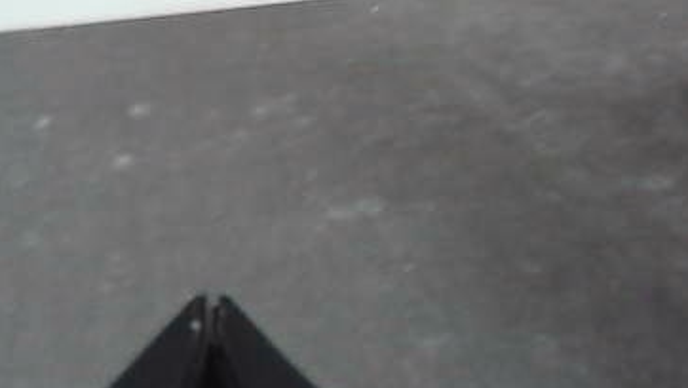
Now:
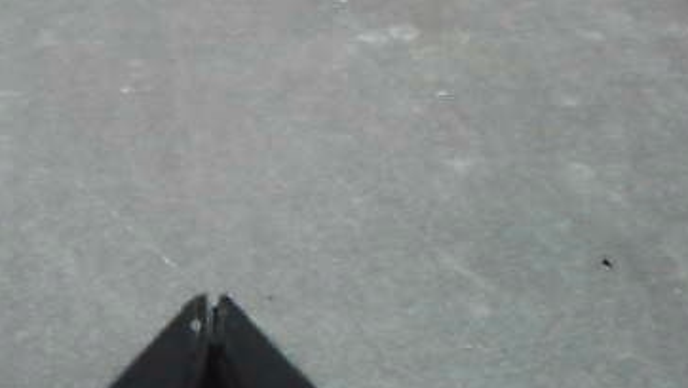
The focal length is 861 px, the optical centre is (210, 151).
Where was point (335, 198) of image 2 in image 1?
out of view
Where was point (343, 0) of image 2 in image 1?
[311, 176]
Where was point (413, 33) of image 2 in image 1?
[380, 205]
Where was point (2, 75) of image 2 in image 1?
out of view
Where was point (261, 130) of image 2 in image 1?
hidden
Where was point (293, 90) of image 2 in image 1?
[266, 275]
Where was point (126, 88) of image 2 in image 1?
[106, 286]
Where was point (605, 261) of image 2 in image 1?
out of view
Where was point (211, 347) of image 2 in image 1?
on the gripper
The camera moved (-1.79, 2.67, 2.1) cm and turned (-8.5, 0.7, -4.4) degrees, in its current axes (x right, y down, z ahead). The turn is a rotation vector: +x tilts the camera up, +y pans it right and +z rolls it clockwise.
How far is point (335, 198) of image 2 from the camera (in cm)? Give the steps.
Same point in image 1: out of view, so can't triangulate
Estimated depth ≈ 32.0 cm
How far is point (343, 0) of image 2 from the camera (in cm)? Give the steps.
Same point in image 1: (311, 176)
Lens distortion: small
Without the rotation = (311, 176) rotated by (8.5, -0.7, 4.4) degrees = (304, 55)
Parallax in y = 55 − 0 = 55 px
Pixels from centre = 55 − 151 = -96 px
Depth = (focal length × move down − pixels from centre × move ahead) / parallax = (861 × 2.67 − (-96) × 2.1) / 55 = (2298.87 − (-201.6)) / 55 = 2500.47 / 55 = 45.5 cm
